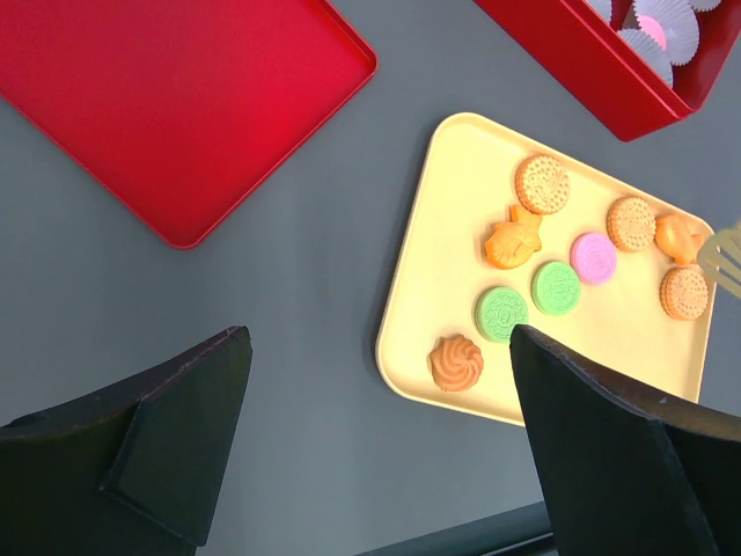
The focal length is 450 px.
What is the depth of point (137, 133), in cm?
28.6
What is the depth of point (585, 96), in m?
0.386
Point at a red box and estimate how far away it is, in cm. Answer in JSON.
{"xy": [582, 51], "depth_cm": 34.9}
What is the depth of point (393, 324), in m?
0.328
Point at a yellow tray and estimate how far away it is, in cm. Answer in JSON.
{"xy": [618, 324], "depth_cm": 39.2}
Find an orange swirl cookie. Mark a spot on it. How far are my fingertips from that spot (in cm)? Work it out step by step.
Where the fingertips would meet: pixel (379, 337), depth: about 14.9 cm
Orange swirl cookie: pixel (456, 359), depth: about 33.1 cm
Ahead = object depth - fingertip depth = 33.1 - 14.9 = 18.2 cm
Right of the fingertips: about 5.8 cm
Down from the fingertips: about 4.0 cm
Distance = sqrt(ahead^2 + right^2 + down^2) = sqrt(18.2^2 + 5.8^2 + 4.0^2) = 19.5 cm
